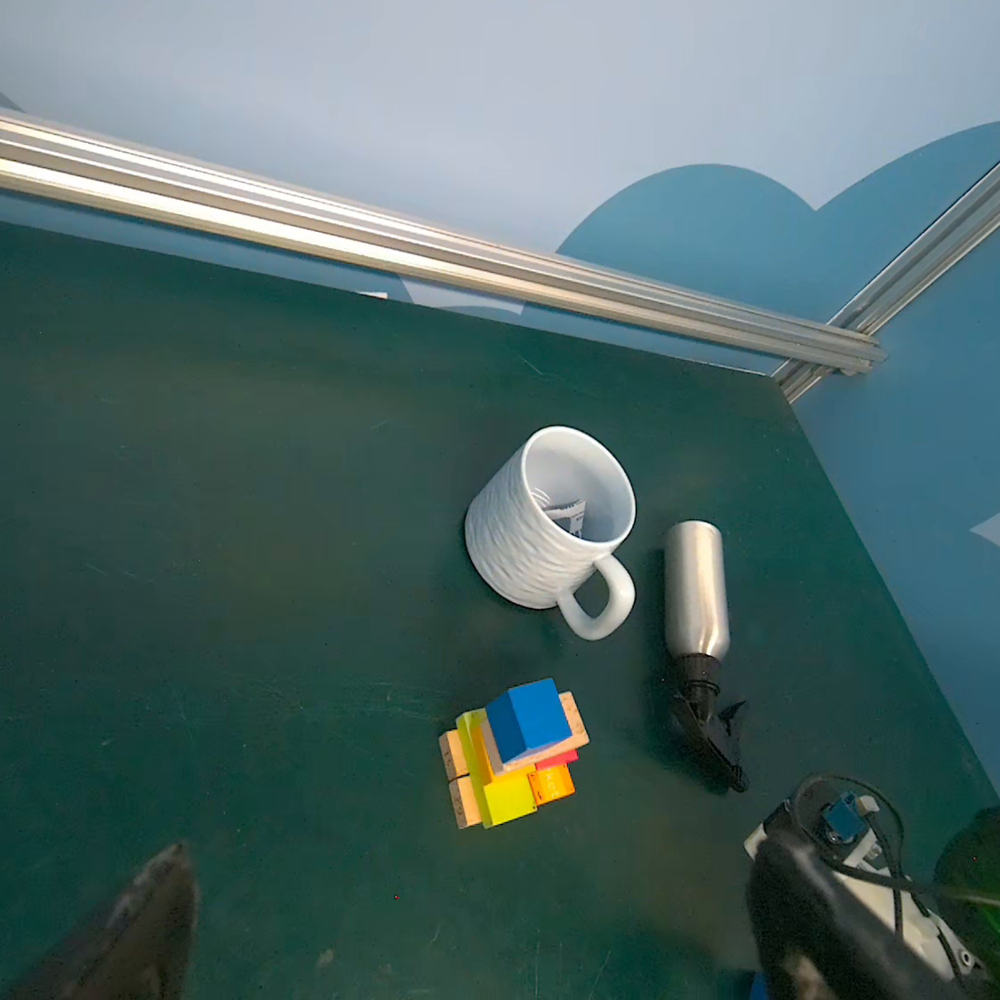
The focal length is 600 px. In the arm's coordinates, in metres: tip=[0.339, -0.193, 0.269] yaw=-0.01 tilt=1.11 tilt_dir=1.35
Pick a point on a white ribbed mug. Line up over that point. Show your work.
White ribbed mug: pixel (534, 561)
Where the gripper would land: (256, 936)
Gap right in the picture ≈ 0.135 m
Gap up in the picture ≈ 0.195 m
Picture right, in the arm's axes = (cos(yaw), sin(yaw)) = (cos(-0.01), sin(-0.01)) = (1.000, -0.010)
Picture up, in the arm's axes = (-sin(yaw), cos(yaw)) = (0.010, 1.000)
Move = gap right × picture right + gap up × picture up = 0.135 × (1.000, -0.010) + 0.195 × (0.010, 1.000) = (0.137, 0.194) m
Target = tip + move = (0.339, -0.193) + (0.137, 0.194) = (0.476, 0.001) m
Length of the move = √(0.137² + 0.194²) = 0.237 m
Already lined up (within 0.02 m)? 0.237 ≥ 0.02, so no
